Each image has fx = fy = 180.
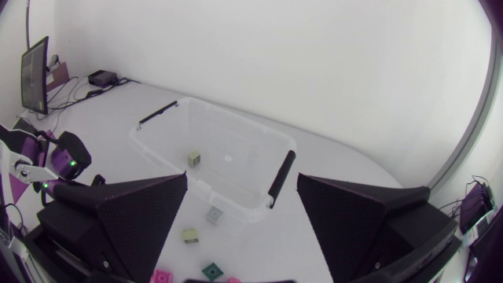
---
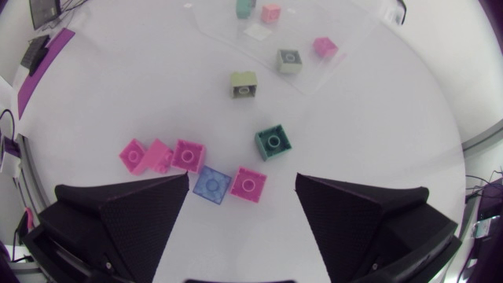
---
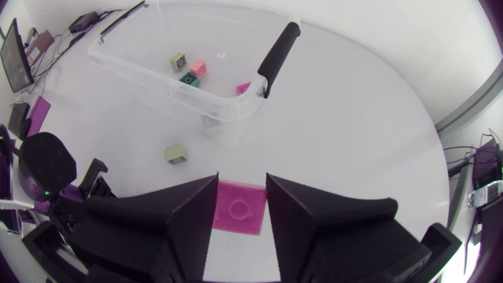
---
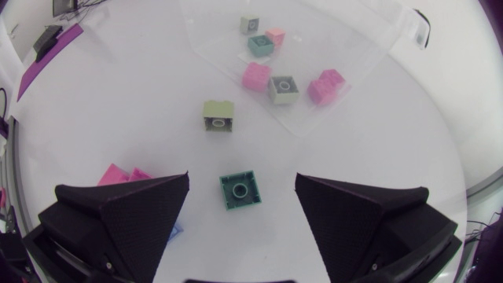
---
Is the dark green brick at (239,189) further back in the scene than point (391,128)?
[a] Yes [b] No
[b] No
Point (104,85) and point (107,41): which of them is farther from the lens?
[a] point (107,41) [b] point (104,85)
[a] point (107,41)
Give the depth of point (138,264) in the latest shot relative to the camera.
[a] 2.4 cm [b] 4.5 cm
[b] 4.5 cm
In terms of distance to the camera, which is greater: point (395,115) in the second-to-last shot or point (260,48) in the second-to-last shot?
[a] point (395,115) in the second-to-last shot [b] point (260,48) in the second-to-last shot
[a] point (395,115) in the second-to-last shot
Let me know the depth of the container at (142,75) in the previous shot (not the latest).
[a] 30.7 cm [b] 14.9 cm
[b] 14.9 cm
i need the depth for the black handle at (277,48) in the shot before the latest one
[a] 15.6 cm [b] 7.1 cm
[a] 15.6 cm
